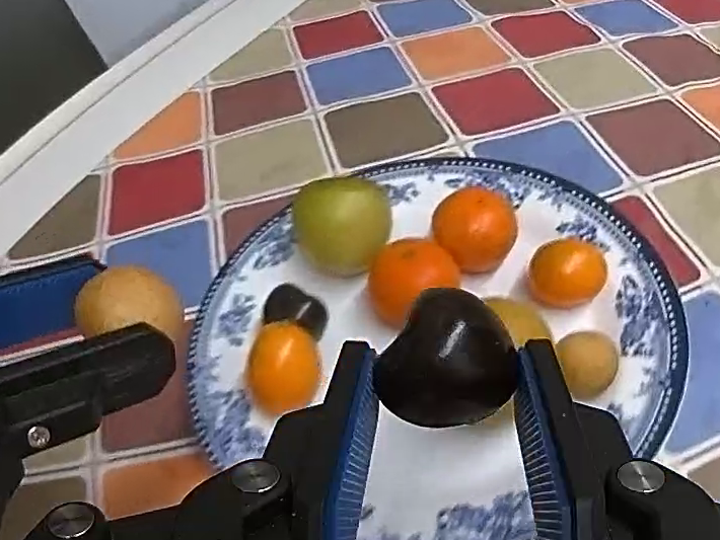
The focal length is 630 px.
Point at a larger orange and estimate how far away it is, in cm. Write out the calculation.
Location: (405, 268)
Edges: (370, 302), (443, 249)
Apparent size = sqrt((443 - 370)**2 + (302 - 249)**2) = 90 px
True size ~ 3.9 cm
Depth = focal length * true size / apparent size = 630 * 3.9 / 90 = 27.3 cm
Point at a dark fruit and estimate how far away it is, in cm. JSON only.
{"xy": [449, 364], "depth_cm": 10.7}
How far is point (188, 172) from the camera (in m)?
0.38
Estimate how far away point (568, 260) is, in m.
0.27
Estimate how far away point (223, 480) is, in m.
0.07
